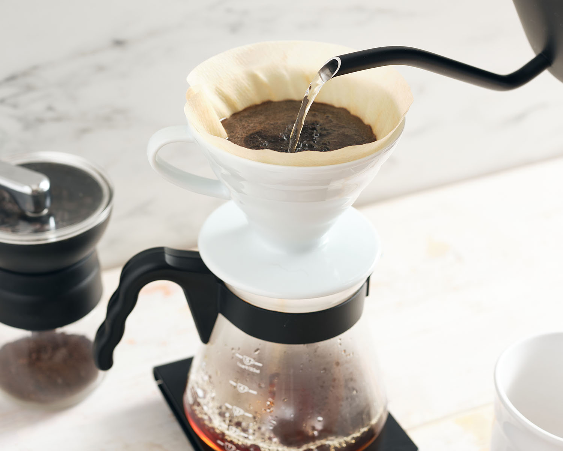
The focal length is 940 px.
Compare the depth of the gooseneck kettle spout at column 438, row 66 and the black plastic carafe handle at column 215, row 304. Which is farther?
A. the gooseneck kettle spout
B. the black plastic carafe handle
B
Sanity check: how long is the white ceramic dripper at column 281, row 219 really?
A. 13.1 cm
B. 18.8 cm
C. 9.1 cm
A
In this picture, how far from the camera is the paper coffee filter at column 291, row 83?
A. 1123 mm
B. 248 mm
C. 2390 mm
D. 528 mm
D
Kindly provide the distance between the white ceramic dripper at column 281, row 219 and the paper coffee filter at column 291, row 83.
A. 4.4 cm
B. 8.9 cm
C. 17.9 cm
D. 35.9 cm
B
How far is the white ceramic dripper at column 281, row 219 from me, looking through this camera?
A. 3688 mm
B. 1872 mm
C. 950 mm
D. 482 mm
D
